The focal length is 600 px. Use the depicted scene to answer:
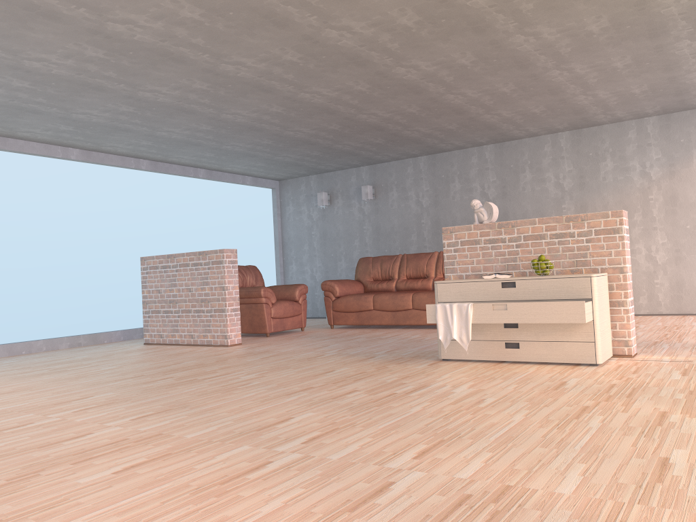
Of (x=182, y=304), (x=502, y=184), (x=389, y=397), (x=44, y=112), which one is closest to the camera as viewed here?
(x=389, y=397)

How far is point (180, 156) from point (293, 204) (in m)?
2.70

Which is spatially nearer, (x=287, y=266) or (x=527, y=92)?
(x=527, y=92)

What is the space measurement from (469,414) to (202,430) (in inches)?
49.5

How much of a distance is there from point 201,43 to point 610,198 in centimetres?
560

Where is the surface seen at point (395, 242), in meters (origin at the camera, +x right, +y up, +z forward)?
(0.74, 0.28, 9.51)

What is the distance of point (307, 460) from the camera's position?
227 centimetres

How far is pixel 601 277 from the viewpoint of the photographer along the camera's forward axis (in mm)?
4146

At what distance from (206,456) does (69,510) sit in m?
0.60

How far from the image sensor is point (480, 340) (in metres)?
4.43

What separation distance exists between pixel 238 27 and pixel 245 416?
2.70 metres

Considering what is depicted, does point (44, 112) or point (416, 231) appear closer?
point (44, 112)

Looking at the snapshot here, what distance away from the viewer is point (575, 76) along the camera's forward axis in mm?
5731

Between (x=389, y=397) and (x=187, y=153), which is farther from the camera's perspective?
(x=187, y=153)

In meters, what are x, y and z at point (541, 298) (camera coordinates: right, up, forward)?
(1.34, -0.26, 4.18)

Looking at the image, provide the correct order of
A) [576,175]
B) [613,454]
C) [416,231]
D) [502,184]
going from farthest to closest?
[416,231], [502,184], [576,175], [613,454]

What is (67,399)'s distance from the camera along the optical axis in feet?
12.5

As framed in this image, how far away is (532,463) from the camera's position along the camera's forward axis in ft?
6.87

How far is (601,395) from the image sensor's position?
310cm

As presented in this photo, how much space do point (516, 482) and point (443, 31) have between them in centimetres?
354

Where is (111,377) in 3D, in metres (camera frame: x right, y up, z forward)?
(-1.83, -0.91, 4.68)

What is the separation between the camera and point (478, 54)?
501 centimetres

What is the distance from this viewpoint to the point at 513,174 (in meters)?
8.46
